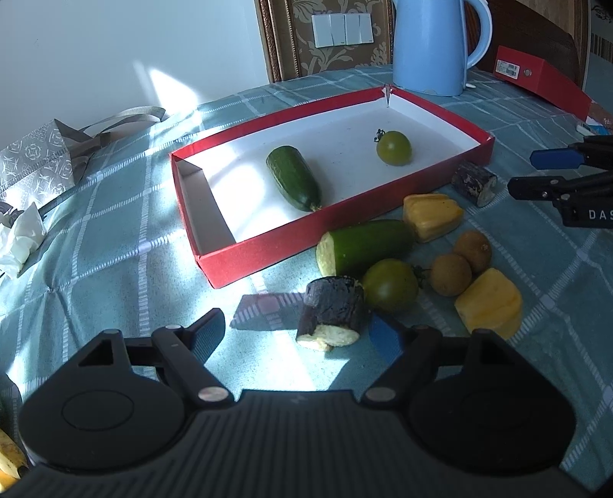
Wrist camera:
From the cut cucumber near (363, 246) to the green tomato near (393, 147) it is 0.133 m.
From the red tray near (268, 250) to the spot at (86, 162) it is 0.448 m.
From the spot at (431, 82) to the spot at (289, 51) it is 0.335 m.
From the spot at (455, 258) to the spot at (279, 105) it is 0.384 m.
